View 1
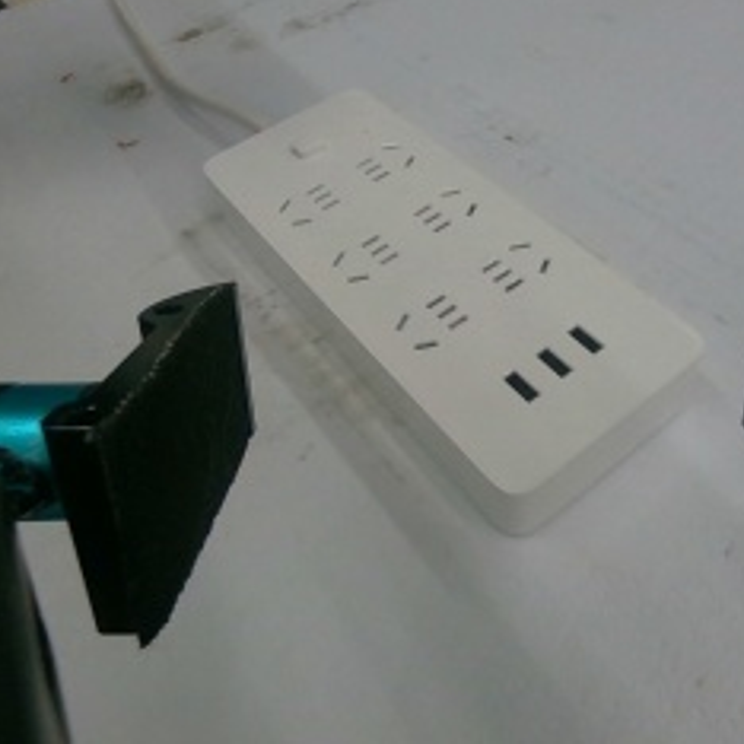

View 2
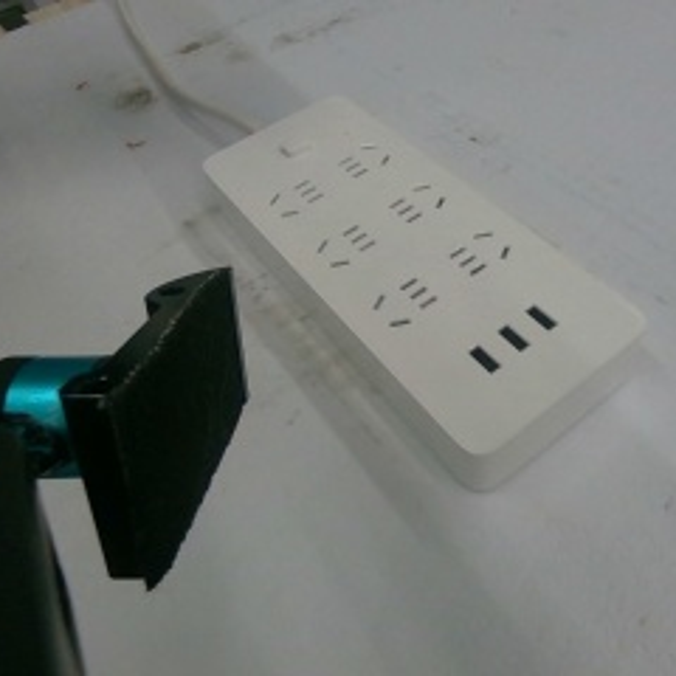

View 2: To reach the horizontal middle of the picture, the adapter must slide left.
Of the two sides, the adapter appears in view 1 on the right.
